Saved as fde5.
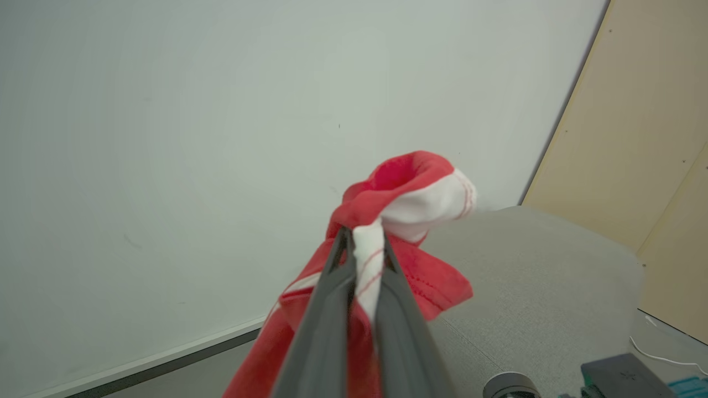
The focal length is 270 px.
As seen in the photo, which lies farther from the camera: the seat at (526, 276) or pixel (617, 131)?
pixel (617, 131)
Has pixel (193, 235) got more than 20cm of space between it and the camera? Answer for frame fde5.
yes
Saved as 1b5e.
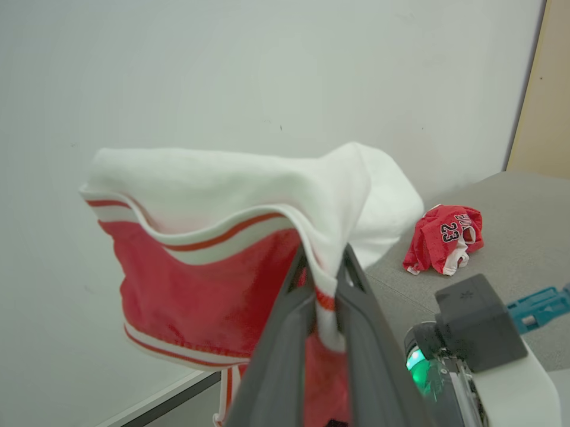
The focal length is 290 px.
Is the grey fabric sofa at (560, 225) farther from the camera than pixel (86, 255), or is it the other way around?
the grey fabric sofa at (560, 225)
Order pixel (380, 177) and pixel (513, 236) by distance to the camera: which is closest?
pixel (380, 177)
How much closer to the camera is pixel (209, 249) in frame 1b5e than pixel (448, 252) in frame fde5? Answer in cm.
60.1cm
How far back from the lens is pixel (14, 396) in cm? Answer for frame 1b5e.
49.5cm
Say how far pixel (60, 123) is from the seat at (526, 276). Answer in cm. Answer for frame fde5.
93.3cm
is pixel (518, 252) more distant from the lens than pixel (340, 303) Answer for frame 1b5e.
yes
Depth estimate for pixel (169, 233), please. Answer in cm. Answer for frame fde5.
49.6cm
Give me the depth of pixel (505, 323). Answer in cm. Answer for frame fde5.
51.0cm
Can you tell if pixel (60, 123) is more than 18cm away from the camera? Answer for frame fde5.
yes
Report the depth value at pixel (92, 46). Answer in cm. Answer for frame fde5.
33.7cm
